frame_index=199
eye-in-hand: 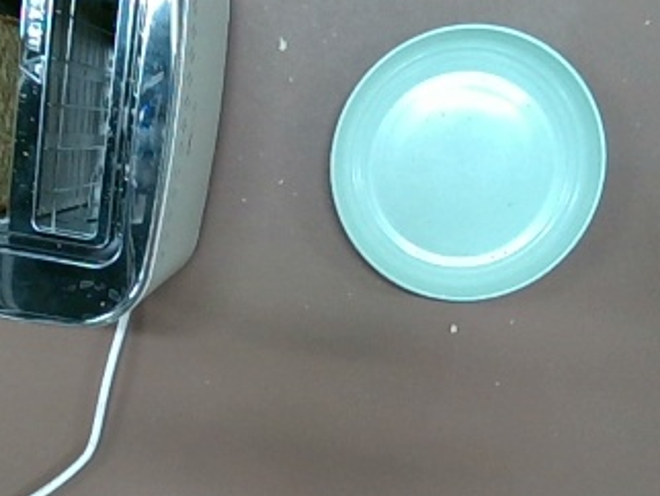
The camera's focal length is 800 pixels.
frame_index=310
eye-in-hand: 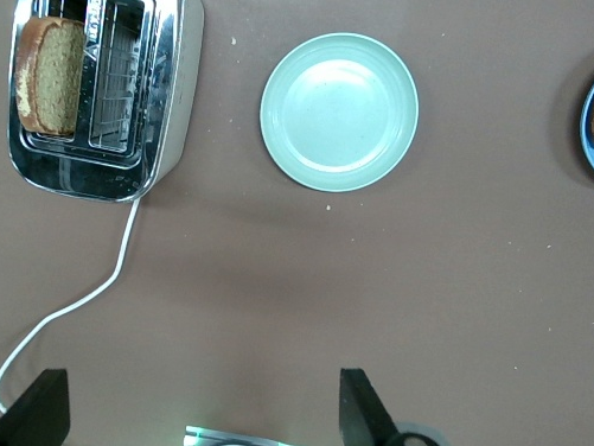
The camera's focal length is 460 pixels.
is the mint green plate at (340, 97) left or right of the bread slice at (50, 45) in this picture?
right

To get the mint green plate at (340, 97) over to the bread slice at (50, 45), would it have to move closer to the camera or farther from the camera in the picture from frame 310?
closer

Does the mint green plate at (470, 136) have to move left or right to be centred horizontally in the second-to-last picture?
left

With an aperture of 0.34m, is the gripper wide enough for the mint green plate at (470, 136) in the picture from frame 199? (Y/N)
Y

